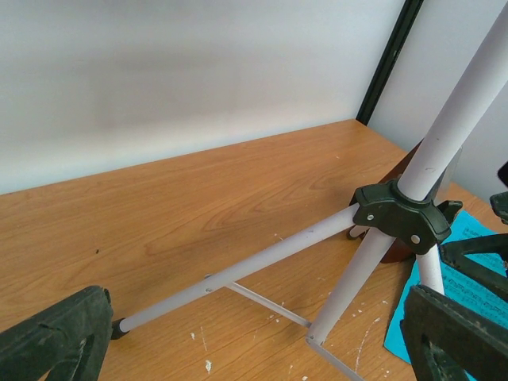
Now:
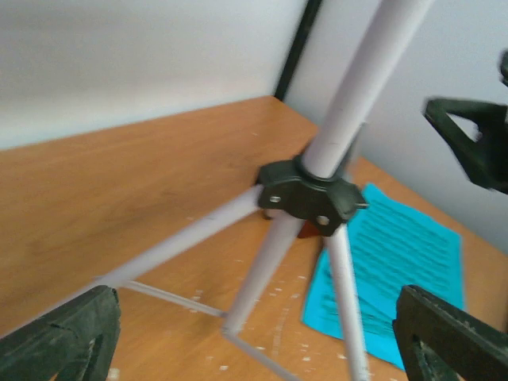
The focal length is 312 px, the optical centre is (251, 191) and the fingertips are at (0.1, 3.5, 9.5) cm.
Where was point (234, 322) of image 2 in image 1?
[318, 333]
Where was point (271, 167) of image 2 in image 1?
[366, 189]
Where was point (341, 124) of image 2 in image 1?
[437, 151]
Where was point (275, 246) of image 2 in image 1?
[364, 263]
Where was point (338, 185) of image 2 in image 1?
[431, 207]
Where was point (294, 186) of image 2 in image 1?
[389, 206]
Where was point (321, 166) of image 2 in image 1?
[415, 189]
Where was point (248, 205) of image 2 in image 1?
[345, 222]
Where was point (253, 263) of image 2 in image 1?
[342, 277]
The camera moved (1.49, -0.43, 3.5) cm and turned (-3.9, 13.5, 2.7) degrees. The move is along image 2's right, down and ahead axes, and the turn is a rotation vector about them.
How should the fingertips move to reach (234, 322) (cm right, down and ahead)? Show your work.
Same point in image 1: (318, 333)
Lens distortion: small
With the camera's turn undone = (318, 333) rotated by (3.9, -13.5, -2.7) degrees = (248, 304)
Shift in y = 304 − 322 = -18 px
Pixels from centre = 304 − 191 = 113 px
Depth = (focal length × move down − pixels from centre × move ahead) ÷ shift = (312 × (-0.43) − 113 × 3.5) ÷ (-18) = (-134.16 − 395.5) ÷ (-18) = -529.66 ÷ (-18) = 29.4 cm
Right of the camera ≈ -1.6 cm
Down from the camera ≈ 12.5 cm
From the fingertips = (right, down, depth) − fingertips = (-1.6, 12.5, 29.4) − (0.1, 3.5, 9.5) = (-1.7, 9.0, 19.9) cm
Would closing now pinch that exact spot? no
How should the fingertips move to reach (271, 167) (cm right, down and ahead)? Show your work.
Same point in image 1: (366, 189)
Lens distortion: small, but the point shifts too little to triangulate reliably
Depth by eye ≈ 18.0 cm
Right of the camera = (x − centre x) × depth ÷ focal length = (271 − 251) × 18.0 ÷ 312 = 1.2 cm
Down from the camera = (y − centre y) × depth ÷ focal length = (167 − 191) × 18.0 ÷ 312 = -1.4 cm
From the fingertips = (right, down, depth) − fingertips = (1.2, -1.4, 18.0) − (0.1, 3.5, 9.5) = (1.1, -4.9, 8.5) cm
Would closing now pinch that exact spot? no
